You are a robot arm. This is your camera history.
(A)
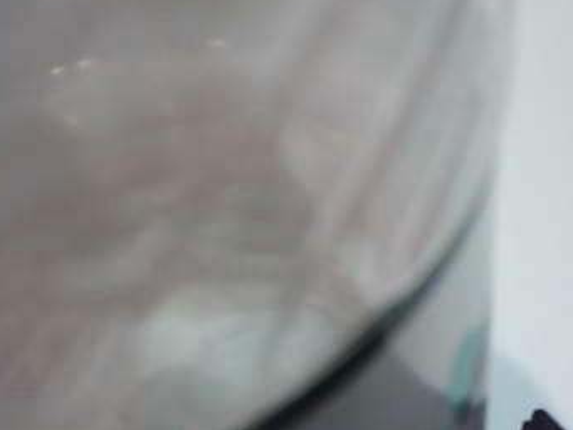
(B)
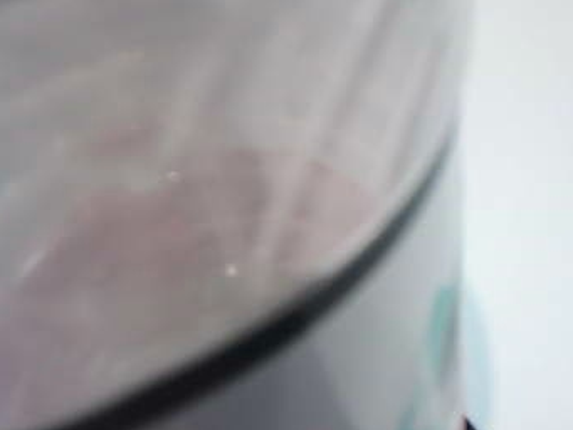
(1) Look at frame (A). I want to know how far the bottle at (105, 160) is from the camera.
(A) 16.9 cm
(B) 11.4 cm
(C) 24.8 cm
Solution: (C) 24.8 cm
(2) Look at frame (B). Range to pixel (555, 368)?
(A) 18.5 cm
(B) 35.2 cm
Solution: (A) 18.5 cm
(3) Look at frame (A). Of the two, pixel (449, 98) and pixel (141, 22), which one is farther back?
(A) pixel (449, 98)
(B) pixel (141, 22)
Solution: (B) pixel (141, 22)
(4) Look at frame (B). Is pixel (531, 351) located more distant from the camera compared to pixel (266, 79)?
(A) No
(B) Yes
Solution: (A) No
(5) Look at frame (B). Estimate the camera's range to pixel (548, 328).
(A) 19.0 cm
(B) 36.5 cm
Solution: (A) 19.0 cm
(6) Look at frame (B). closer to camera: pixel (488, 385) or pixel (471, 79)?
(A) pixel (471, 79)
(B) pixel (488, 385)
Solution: (B) pixel (488, 385)
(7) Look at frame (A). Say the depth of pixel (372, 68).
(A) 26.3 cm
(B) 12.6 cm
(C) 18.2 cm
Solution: (A) 26.3 cm
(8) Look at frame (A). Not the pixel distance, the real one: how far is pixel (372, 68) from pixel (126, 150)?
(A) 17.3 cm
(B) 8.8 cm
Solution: (B) 8.8 cm
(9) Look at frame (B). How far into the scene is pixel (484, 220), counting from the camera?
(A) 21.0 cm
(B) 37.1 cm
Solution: (A) 21.0 cm
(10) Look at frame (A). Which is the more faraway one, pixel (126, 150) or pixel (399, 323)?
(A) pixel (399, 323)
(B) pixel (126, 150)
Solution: (B) pixel (126, 150)
